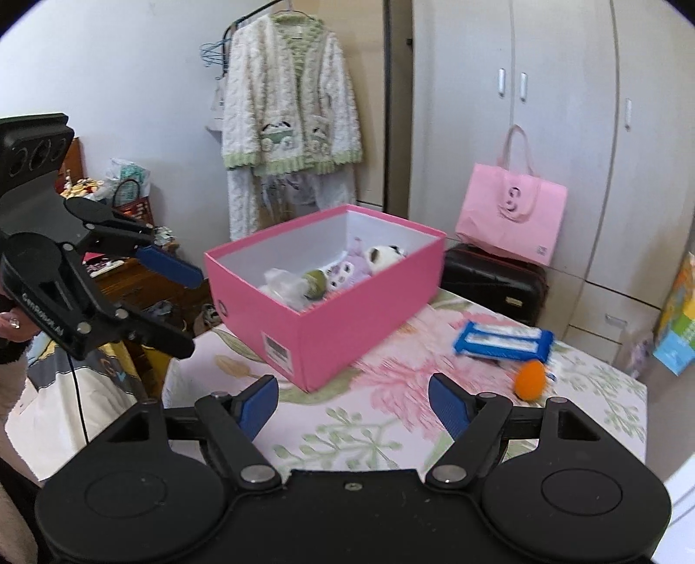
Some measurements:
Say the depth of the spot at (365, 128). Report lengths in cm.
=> 122.1 cm
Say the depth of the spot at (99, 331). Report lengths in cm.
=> 12.5 cm
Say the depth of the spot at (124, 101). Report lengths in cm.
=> 94.3 cm
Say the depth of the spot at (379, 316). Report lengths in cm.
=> 39.2 cm
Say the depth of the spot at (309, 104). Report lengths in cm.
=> 102.7 cm
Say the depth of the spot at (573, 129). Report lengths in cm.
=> 70.6 cm
